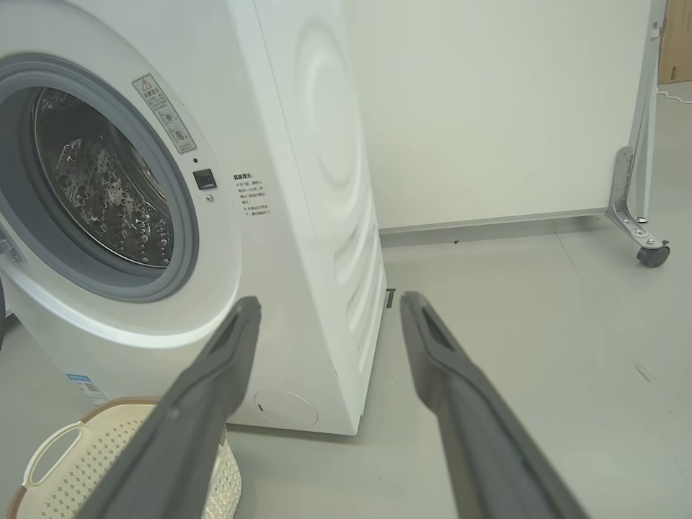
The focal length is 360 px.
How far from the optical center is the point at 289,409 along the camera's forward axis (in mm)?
578

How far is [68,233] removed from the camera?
1.816ft

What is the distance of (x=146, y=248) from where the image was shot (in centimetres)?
55.8

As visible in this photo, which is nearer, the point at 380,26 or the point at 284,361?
the point at 284,361

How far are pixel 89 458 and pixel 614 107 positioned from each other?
4.223 ft

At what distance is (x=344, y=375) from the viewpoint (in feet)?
1.75

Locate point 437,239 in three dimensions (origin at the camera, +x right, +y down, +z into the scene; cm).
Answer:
(28.8, -6.3, 114.6)

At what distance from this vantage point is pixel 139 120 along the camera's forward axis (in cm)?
37.5

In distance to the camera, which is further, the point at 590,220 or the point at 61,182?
the point at 590,220

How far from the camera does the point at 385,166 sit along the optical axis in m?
0.99

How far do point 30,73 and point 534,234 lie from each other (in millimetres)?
1132

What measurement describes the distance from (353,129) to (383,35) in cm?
36.2

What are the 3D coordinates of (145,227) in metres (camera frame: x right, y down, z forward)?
(-0.330, -0.053, 0.575)

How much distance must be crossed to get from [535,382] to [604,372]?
117 millimetres

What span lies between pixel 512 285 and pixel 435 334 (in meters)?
0.86

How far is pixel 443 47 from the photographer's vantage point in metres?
0.83

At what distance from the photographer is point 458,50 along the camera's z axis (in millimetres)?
828

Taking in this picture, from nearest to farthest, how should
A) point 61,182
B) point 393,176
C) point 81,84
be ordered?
point 81,84, point 61,182, point 393,176

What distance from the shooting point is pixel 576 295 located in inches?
31.79

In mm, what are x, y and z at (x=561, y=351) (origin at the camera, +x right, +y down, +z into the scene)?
(405, 173, 686)

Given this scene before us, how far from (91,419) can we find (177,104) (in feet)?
1.76

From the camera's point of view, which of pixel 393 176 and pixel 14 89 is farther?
pixel 393 176

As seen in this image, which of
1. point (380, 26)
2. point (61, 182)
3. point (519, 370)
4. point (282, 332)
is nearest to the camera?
point (282, 332)
